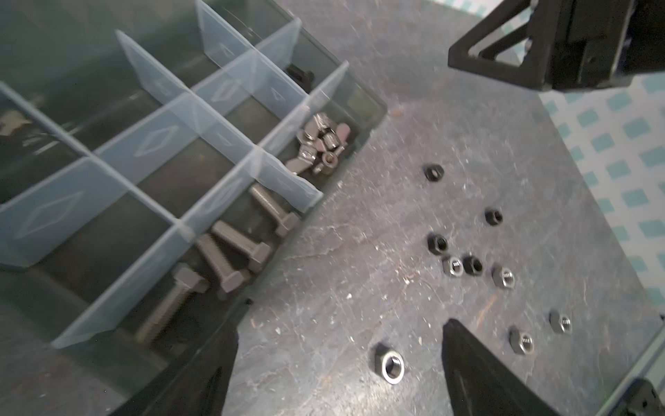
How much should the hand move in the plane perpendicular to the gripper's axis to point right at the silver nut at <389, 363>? Right 50 millimeters and down 135 millimeters.
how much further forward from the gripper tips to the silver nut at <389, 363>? 67 millimeters.
